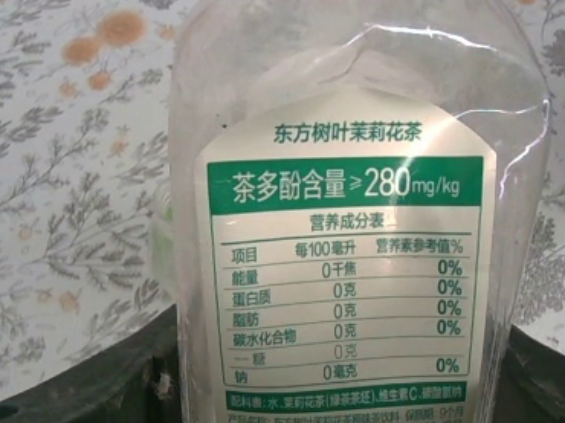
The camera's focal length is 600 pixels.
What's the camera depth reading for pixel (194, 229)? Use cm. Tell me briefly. In camera coordinates, pixel (194, 229) has a depth of 8.5 cm.
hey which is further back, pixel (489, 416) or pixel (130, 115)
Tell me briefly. Between pixel (489, 416) and pixel (130, 115), the object deeper in the scene is pixel (130, 115).
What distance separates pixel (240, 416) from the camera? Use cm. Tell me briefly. Along the camera's viewing axis, pixel (240, 416) is 9.1 cm out.
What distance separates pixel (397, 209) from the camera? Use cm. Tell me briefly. The distance between the lens and pixel (397, 209) is 8.5 cm.
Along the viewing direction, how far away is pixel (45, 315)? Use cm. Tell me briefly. Looking through the camera, pixel (45, 315) is about 44.3 cm away.
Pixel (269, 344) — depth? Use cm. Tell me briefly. Looking through the camera, pixel (269, 344) is about 8.8 cm away.
